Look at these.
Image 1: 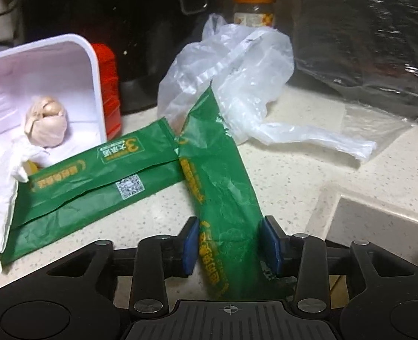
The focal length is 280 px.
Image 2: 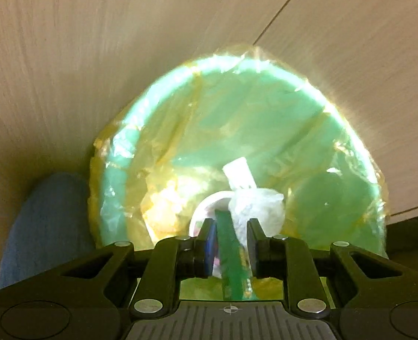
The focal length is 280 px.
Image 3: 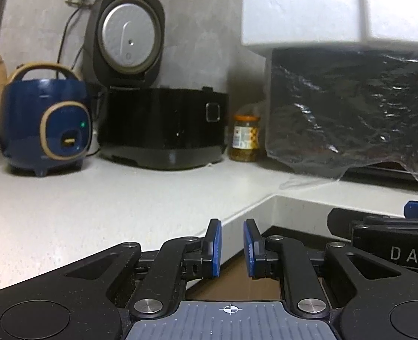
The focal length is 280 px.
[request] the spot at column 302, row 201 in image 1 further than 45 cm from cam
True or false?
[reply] False.
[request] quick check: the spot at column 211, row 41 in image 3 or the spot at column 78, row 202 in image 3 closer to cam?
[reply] The spot at column 78, row 202 in image 3.
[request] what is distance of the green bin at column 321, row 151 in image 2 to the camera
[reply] 35.8 cm.
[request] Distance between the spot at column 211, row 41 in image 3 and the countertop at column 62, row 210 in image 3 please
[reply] 68.1 cm.
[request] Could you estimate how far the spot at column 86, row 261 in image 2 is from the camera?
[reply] 8.3 cm.
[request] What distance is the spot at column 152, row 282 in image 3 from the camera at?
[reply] 7.3 cm.
